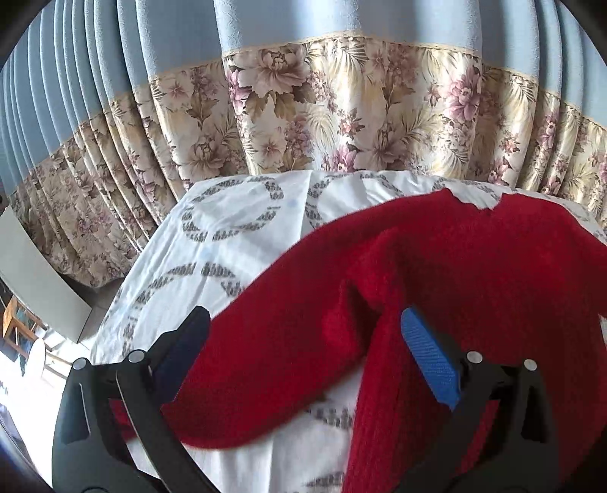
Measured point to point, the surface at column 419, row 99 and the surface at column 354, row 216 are 38.2 cm apart.
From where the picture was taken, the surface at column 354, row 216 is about 26.6 cm away.
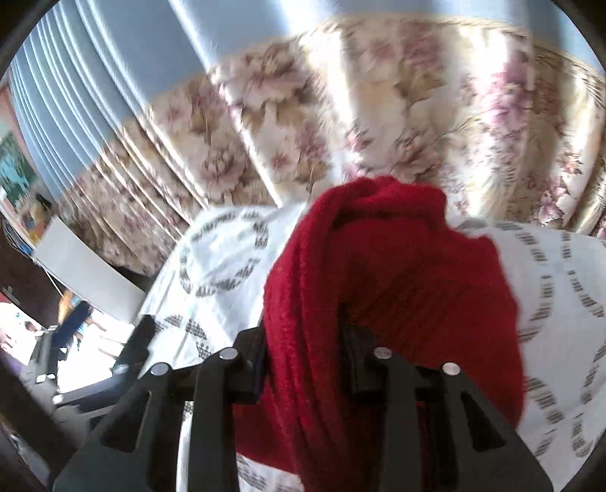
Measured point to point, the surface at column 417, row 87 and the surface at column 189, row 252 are 47.8 cm apart.
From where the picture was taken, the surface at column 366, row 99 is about 26.7 cm away.
